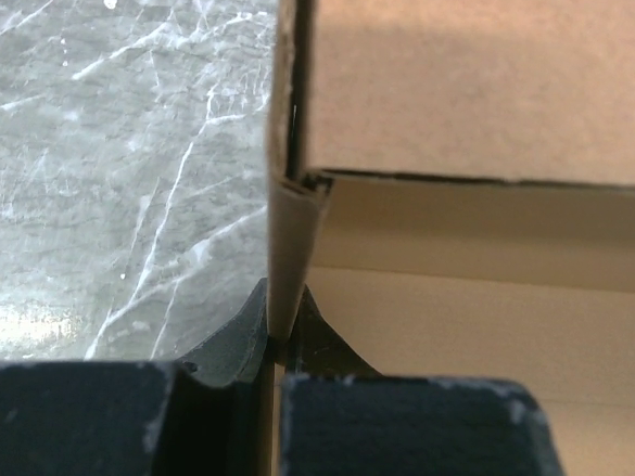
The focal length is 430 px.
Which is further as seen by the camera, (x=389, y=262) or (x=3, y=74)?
(x=3, y=74)

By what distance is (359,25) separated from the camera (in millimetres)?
54

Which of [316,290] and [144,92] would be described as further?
[144,92]

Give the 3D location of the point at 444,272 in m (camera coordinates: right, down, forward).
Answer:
(0.065, 0.018, 0.220)

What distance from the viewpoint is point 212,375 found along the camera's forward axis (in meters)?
0.070

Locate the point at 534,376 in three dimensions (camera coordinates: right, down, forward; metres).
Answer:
(0.111, 0.071, 0.219)

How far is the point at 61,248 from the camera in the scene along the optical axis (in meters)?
0.221

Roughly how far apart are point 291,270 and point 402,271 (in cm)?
15.5

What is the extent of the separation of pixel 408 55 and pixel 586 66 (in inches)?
0.91

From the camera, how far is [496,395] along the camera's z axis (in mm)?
33

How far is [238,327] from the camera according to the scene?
0.098m

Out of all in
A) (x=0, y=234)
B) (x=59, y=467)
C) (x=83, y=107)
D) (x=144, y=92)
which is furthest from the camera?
(x=144, y=92)

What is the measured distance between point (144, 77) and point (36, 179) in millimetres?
98

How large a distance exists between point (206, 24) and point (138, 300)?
0.698 feet

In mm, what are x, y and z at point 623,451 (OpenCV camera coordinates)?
(154, 108, 216)

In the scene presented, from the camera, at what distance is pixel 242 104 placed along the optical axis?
309 millimetres

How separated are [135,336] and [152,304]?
2.0 cm

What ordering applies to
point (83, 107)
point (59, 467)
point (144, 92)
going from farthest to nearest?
1. point (144, 92)
2. point (83, 107)
3. point (59, 467)

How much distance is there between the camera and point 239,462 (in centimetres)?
6.2

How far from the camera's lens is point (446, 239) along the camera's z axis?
19.0 centimetres

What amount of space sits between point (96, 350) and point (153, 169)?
111mm

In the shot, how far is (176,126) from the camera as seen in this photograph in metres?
0.277

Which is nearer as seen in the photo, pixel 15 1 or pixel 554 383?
pixel 554 383
